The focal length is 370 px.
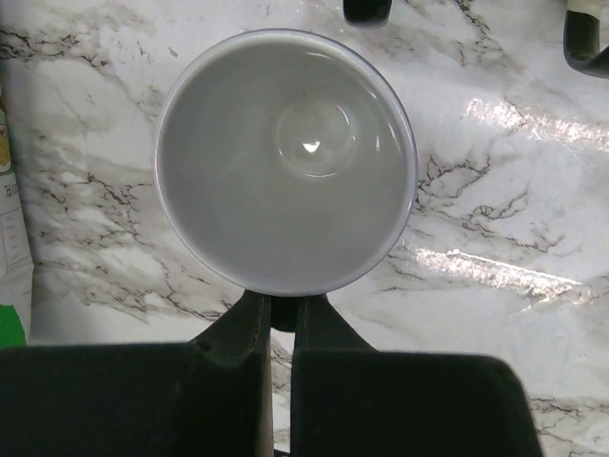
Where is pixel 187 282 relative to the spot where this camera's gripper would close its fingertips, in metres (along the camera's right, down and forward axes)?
(-0.069, 0.012, 0.085)

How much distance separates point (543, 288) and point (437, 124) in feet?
0.36

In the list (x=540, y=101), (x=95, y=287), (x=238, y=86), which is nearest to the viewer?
(x=238, y=86)

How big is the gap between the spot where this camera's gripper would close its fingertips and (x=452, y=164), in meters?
0.11

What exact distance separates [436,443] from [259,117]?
11.3 cm

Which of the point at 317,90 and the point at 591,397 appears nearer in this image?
the point at 317,90

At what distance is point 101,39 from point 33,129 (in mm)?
70

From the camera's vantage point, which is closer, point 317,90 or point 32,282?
point 317,90

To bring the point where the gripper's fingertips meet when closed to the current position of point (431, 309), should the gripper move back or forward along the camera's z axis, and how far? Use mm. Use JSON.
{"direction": "forward", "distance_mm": 68}

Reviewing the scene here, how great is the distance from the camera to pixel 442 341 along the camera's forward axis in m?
0.22

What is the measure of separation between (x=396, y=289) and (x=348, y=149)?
0.11m

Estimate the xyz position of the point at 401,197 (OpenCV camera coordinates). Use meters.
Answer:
(0.026, -0.010, 0.103)

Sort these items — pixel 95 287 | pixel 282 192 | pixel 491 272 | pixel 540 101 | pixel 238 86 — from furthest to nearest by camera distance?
pixel 95 287
pixel 491 272
pixel 540 101
pixel 282 192
pixel 238 86

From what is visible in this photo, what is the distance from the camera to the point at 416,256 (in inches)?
8.24

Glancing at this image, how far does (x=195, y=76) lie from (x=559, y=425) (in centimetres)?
27.6

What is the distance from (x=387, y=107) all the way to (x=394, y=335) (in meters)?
0.16

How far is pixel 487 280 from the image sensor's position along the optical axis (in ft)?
0.68

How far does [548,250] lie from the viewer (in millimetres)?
198

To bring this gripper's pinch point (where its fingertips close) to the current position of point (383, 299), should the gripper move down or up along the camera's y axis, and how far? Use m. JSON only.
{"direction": "down", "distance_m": 0.020}

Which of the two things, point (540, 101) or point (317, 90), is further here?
point (540, 101)

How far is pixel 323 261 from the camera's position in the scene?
11.4 cm

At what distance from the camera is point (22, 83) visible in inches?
8.31

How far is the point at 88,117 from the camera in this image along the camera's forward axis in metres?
0.21

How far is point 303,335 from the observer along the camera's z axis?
84mm

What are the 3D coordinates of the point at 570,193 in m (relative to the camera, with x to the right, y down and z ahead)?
(0.135, -0.020, 0.189)

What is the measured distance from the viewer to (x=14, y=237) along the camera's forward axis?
218mm

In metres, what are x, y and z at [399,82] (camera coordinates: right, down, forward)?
(0.046, -0.075, 0.185)
